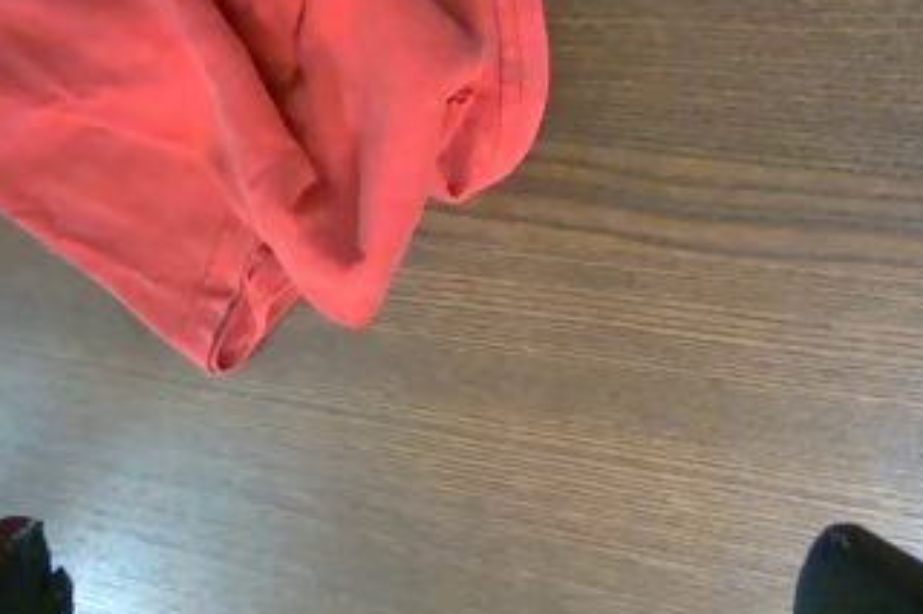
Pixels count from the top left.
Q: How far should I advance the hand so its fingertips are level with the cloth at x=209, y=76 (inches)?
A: 9.1 inches.
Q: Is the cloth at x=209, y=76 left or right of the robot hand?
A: Left.
